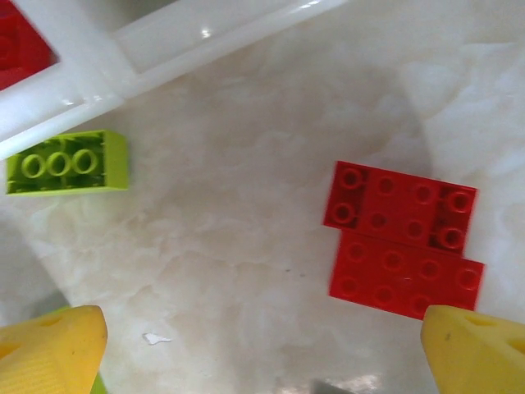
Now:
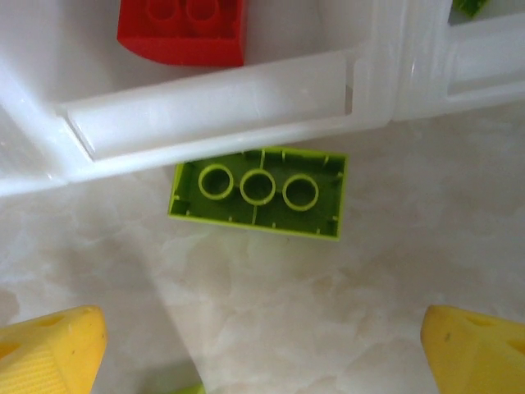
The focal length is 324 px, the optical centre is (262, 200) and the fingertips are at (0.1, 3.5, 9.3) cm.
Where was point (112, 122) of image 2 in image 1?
out of view
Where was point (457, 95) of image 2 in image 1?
[149, 71]
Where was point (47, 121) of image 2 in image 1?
out of view
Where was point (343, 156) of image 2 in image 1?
[102, 131]
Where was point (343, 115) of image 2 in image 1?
[81, 104]
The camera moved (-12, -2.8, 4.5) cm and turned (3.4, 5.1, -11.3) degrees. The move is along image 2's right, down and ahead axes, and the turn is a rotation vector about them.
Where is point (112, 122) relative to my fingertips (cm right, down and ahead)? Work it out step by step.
Match in image 1: out of view, so can't triangulate
Depth ≈ 10.5 cm
Right of the camera = (x − centre x) × depth / focal length = (112 − 262) × 10.5 / 324 = -4.9 cm
Down from the camera = (y − centre y) × depth / focal length = (122 − 200) × 10.5 / 324 = -2.5 cm
Offset = (right, down, depth) − fingertips = (-4.9, -2.5, 10.5) − (0.1, 3.5, 9.3) = (-5.0, -6.0, 1.2) cm
Is that point where the fingertips would close? no
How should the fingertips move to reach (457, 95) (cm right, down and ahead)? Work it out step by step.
Match in image 1: (149, 71)
Lens distortion: small
Without the rotation = (149, 71) rotated by (-3.4, -5.1, 11.3) degrees = (145, 67)
Parallax in x = 145 − 457 = -312 px
Pixels from centre = 145 − 262 = -117 px
Depth = (focal length × move right − pixels from centre × move ahead) / parallax = (324 × (-12) − (-117) × 4.5) / (-312) = (-3888 − (-526.5)) / (-312) = -3361.5 / (-312) = 10.8 cm
Right of the camera = (x − centre x) × depth / focal length = (457 − 262) × 10.8 / 324 = 6.5 cm
Down from the camera = (y − centre y) × depth / focal length = (95 − 200) × 10.8 / 324 = -3.5 cm
Offset = (right, down, depth) − fingertips = (6.5, -3.5, 10.8) − (0.1, 3.5, 9.3) = (6.4, -7.0, 1.5) cm
Is that point where the fingertips would close? no
